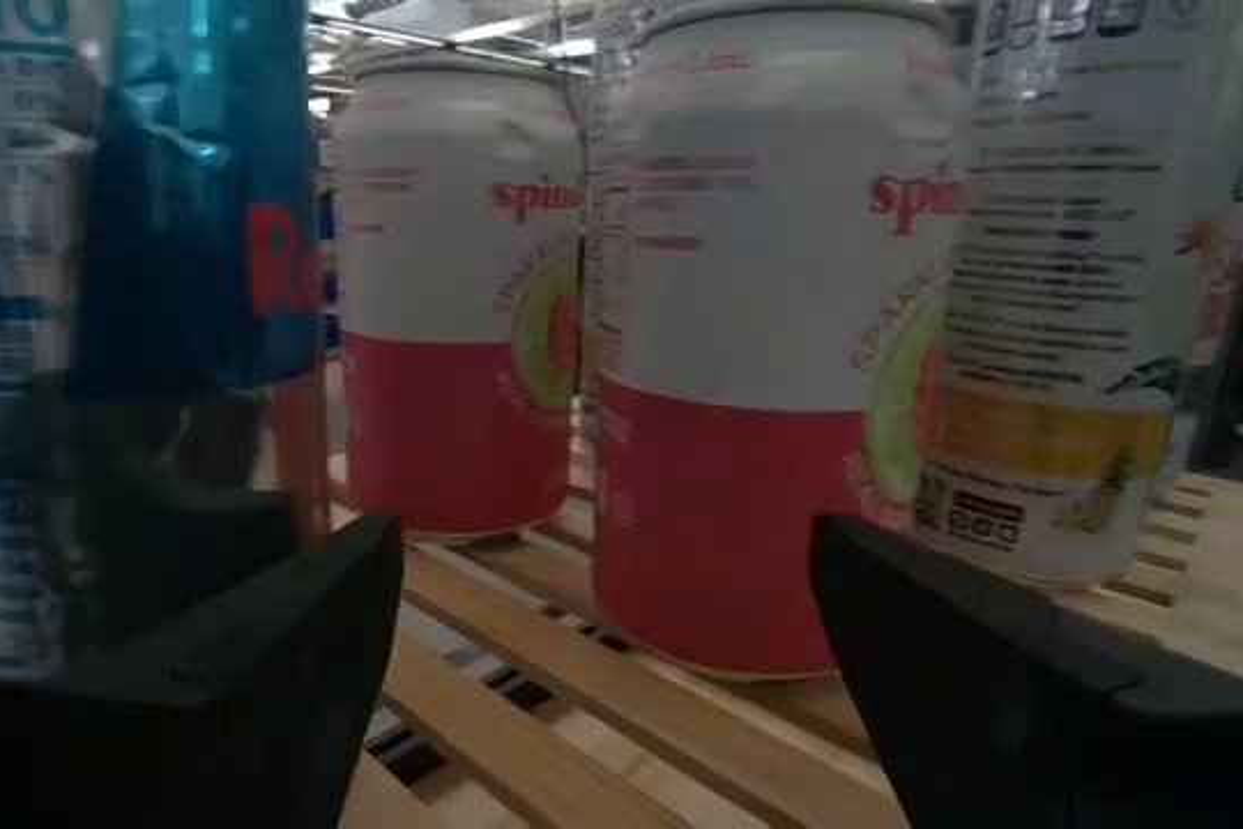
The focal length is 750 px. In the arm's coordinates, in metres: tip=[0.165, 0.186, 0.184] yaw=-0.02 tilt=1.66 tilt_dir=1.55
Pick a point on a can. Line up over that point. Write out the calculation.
Can: at (795, 102)
Where the gripper would land: (612, 771)
Offset right in the picture ~ 0.027 m
Offset up in the picture ~ 0.021 m
Picture right, in the arm's axes = (cos(yaw), sin(yaw)) = (cos(-0.02), sin(-0.02)) = (1.000, -0.020)
Picture up, in the arm's axes = (-sin(yaw), cos(yaw)) = (0.020, 1.000)
Move = offset right * picture right + offset up * picture up = 0.027 * (1.000, -0.020) + 0.021 * (0.020, 1.000) = (0.027, 0.020) m
Target = tip + move = (0.165, 0.186) + (0.027, 0.020) = (0.192, 0.206) m
Distance to move = sqrt(0.027**2 + 0.020**2) = 0.034 m
Lined up before moving (within 0.02 m)? 0.034 >= 0.02, so no
